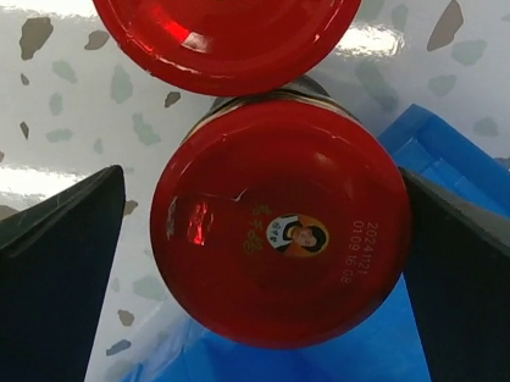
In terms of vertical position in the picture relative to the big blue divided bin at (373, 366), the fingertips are further up.
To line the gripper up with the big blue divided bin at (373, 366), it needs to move 2.6 inches right.
